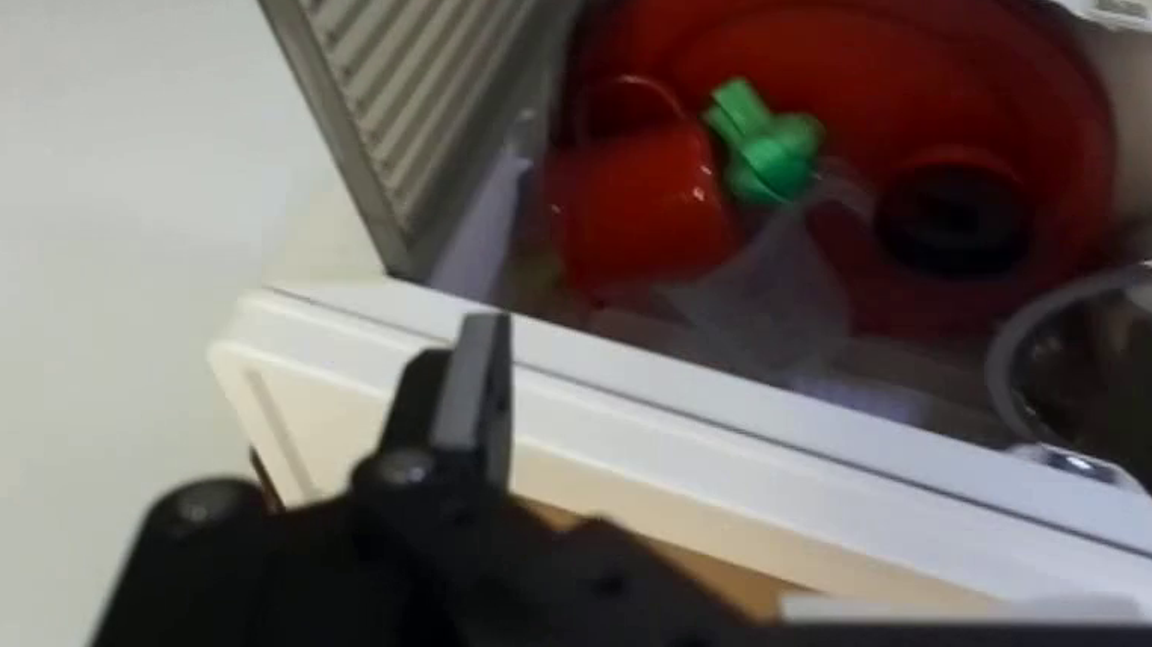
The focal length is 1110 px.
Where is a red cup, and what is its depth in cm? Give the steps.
Pixel: (637, 203)
Endpoints: (601, 82), (660, 282)
Span in the image = √((660 − 601)² + (282 − 82)²) = 209 px
Physical span ≈ 10.3 cm
Depth = focal length × physical span / span in the image = 1110 × 10.3 / 209 = 54.7 cm
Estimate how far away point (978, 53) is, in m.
0.477
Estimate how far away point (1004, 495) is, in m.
0.282
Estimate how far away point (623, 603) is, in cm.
8.9
